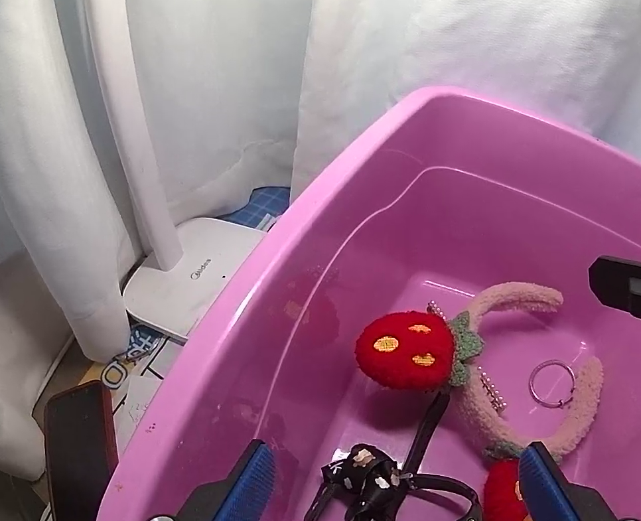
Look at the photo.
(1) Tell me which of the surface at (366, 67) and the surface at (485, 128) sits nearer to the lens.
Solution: the surface at (485, 128)
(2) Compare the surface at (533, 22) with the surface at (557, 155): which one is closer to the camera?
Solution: the surface at (533, 22)
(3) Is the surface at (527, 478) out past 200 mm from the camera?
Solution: no
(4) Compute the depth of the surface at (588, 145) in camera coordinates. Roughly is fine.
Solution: 242 mm
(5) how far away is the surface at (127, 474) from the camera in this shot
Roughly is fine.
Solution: 100 mm
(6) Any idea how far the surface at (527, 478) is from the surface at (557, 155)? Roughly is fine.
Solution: 252 mm
